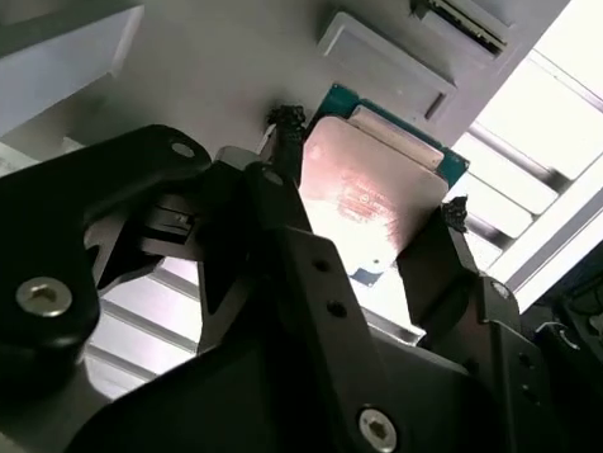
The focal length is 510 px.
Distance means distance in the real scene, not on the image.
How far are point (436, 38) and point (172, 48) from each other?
0.109 meters

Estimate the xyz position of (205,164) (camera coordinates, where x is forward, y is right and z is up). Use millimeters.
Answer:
(107, -20, 13)

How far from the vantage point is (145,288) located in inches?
11.40

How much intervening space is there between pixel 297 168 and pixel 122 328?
0.224 m

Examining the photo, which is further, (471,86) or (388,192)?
(471,86)

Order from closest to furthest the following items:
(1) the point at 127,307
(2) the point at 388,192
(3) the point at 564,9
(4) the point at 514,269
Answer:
(2) the point at 388,192 → (3) the point at 564,9 → (4) the point at 514,269 → (1) the point at 127,307

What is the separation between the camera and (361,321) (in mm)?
80

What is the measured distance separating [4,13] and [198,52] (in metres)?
0.082

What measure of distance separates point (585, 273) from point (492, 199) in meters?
1.103

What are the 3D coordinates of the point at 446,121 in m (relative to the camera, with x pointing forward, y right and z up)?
(0.216, 0.063, 0.046)

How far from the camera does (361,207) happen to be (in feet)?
0.472

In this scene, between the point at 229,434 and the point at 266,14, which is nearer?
the point at 229,434

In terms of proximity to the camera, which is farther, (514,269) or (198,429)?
(514,269)

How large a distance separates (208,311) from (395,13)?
14.7 cm

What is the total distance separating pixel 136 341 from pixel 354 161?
0.228 m

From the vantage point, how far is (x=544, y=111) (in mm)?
217

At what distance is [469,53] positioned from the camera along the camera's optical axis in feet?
0.655

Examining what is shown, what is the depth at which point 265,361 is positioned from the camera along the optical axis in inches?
2.95

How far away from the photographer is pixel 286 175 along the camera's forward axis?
0.375ft

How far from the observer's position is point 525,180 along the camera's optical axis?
236 millimetres

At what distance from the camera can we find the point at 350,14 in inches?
7.77

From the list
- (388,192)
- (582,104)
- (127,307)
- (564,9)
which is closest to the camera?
(388,192)

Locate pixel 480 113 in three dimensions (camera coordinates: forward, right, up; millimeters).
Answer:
(220, 80, 50)
